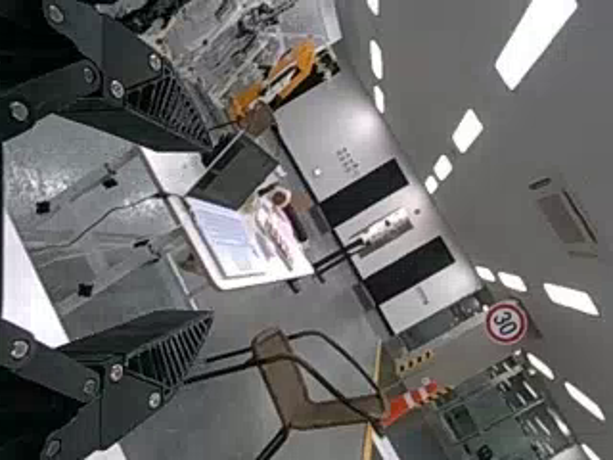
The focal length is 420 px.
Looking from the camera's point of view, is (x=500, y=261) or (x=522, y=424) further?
(x=522, y=424)

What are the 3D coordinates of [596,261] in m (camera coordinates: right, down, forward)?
(2.711, 0.297, 3.602)

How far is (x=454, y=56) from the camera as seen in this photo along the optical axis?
13.776 feet

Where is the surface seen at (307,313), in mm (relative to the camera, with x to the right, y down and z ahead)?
(23, 931, 4678)

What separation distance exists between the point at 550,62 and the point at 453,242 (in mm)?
6378

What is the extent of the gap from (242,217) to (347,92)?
8037 millimetres

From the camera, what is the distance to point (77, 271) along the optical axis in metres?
1.75

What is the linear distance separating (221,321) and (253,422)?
65.8 cm

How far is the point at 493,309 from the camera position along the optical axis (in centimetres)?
435.0

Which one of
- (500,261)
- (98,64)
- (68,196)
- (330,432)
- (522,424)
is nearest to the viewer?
(98,64)

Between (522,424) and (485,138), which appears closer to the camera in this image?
(485,138)

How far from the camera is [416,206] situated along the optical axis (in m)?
8.85

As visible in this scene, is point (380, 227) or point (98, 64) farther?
point (380, 227)

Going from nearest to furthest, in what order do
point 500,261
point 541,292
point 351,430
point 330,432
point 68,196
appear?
point 68,196
point 330,432
point 351,430
point 541,292
point 500,261

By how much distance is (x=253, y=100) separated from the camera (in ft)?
21.90

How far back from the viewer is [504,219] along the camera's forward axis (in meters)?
5.41

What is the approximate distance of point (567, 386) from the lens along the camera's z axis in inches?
261.26

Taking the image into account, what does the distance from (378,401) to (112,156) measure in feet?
6.64

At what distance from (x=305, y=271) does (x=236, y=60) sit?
13.371 feet

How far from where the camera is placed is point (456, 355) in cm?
735.0

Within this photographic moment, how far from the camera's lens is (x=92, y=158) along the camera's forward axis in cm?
235.5

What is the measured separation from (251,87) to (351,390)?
15.195 ft

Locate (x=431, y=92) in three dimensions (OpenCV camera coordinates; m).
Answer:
(1.694, -1.849, 5.438)
